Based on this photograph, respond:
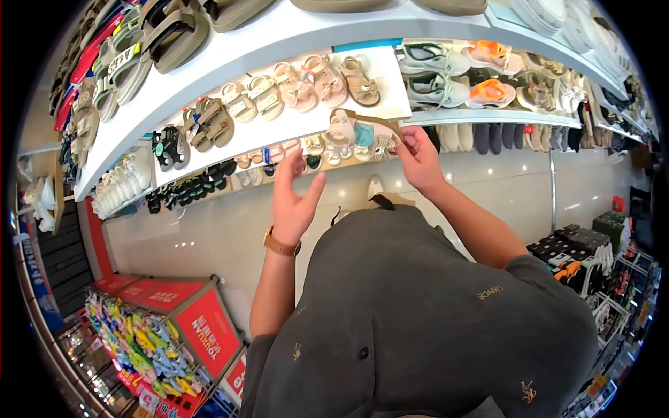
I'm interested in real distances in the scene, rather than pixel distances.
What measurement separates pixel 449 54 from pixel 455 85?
13.0 centimetres

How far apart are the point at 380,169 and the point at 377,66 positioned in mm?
1008

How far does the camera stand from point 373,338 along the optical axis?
0.172m

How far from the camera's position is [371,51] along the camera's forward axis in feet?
1.618

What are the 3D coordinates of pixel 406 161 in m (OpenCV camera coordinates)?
(0.119, -0.095, 0.376)

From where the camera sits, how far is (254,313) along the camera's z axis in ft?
1.140

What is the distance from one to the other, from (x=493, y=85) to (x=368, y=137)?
615 mm

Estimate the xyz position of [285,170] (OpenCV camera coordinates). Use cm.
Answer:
(-9.7, -7.3, 34.9)

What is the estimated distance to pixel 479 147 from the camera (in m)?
1.001

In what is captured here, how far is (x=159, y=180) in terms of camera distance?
0.632 meters

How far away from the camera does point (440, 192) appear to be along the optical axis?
37.3cm

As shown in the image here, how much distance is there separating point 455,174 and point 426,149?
43.85 inches

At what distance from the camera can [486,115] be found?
655 mm

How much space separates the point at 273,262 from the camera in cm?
34.7

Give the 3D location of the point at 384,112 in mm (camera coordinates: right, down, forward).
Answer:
(114, -272, 525)

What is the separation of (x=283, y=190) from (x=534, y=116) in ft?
3.567

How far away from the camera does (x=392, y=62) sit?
490 millimetres

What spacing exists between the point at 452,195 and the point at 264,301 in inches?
15.80

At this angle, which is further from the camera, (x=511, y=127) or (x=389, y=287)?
(x=511, y=127)
